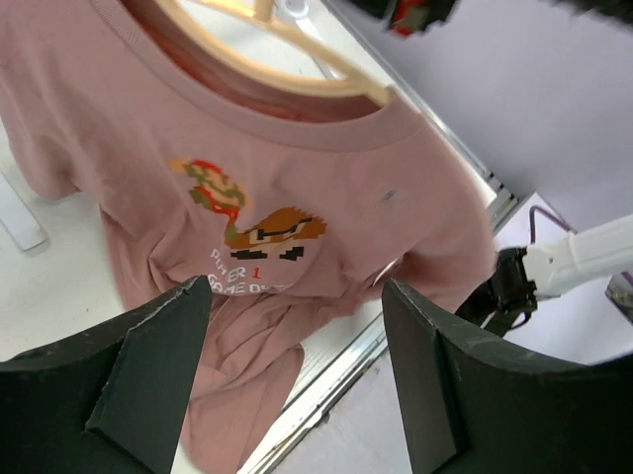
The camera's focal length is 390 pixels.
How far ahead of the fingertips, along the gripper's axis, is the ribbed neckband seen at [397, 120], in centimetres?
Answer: 10.7
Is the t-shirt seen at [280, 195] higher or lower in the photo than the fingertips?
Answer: higher
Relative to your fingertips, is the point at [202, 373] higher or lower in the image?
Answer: lower
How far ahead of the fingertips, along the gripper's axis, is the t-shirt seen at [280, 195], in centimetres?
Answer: 13.5
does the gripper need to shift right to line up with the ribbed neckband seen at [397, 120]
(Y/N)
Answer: Y
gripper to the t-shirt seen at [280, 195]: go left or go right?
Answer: left
